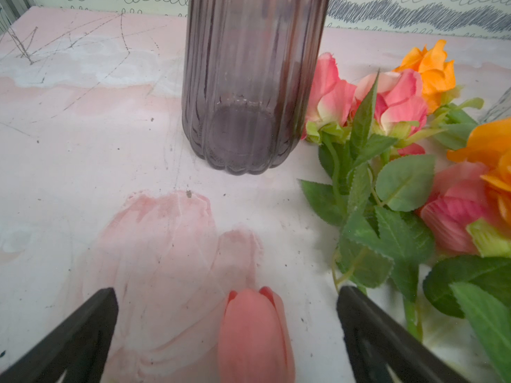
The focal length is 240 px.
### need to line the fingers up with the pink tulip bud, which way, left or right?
Right, that's it.

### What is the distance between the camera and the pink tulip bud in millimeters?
Estimated at 108 millimeters.

